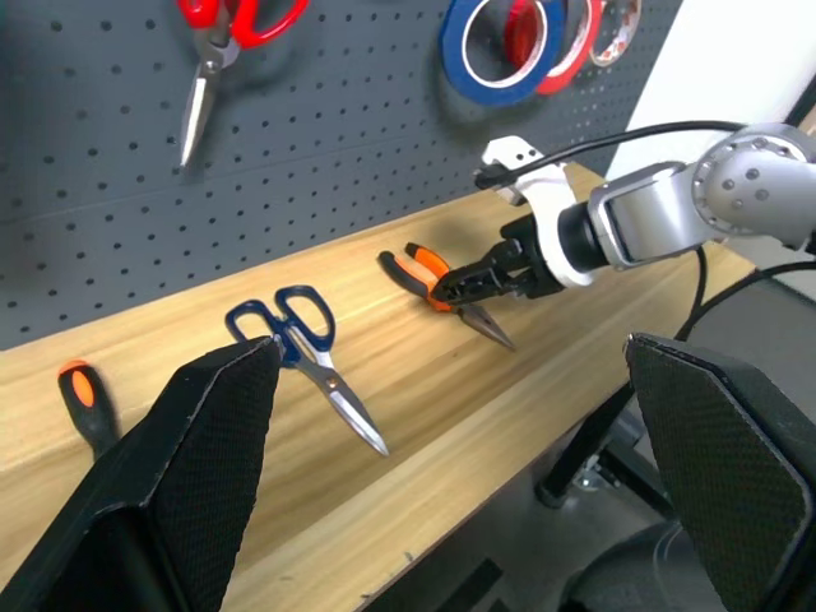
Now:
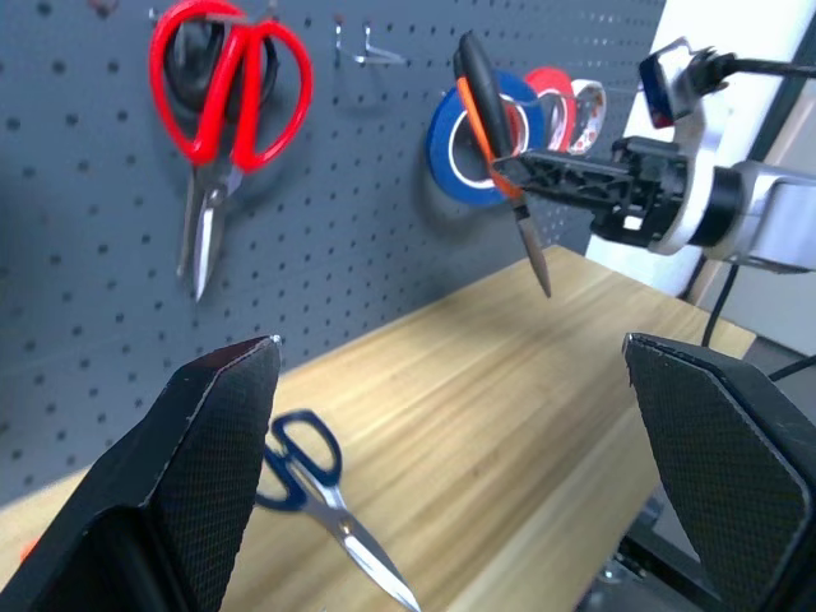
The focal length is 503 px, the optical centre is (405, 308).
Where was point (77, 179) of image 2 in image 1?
[100, 37]
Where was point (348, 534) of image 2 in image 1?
[334, 390]
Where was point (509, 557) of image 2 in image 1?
[473, 424]
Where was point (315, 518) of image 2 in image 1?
[306, 374]
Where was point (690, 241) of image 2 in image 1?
moved
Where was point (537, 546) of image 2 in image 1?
[500, 418]
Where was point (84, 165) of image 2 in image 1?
[107, 24]
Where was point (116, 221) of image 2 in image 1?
[137, 83]
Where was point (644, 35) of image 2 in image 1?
out of view
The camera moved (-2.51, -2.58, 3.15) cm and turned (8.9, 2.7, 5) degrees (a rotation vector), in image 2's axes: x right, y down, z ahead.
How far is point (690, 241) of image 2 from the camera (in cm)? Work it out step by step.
In image 1: it moved, so can't triangulate
Depth ≈ 30.8 cm
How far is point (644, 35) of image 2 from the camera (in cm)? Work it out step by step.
In image 1: out of view, so can't triangulate
Depth ≈ 62.7 cm
